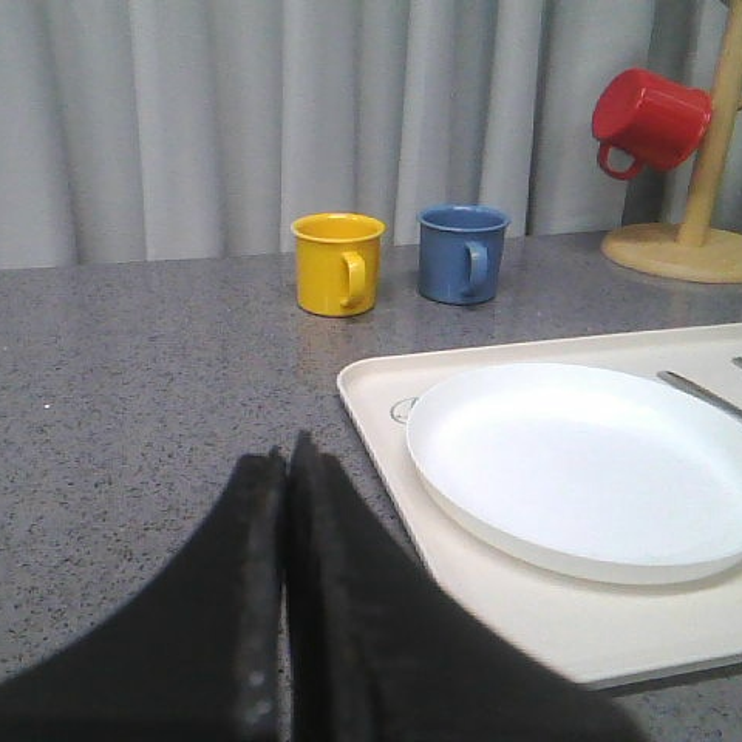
Operator: how wide would u say the red mug is
In millimetres, please.
Robot: 97 mm.
Operator: I'd like the distance from the camera to the tray. In millimetres, please.
Robot: 314 mm.
Operator: farther from camera: the wooden mug tree or the round white plate?
Robot: The wooden mug tree.
Operator: Find the distance between the red mug at (650, 116) and the wooden mug tree at (690, 251). In millimetres, please.
Robot: 152 mm.
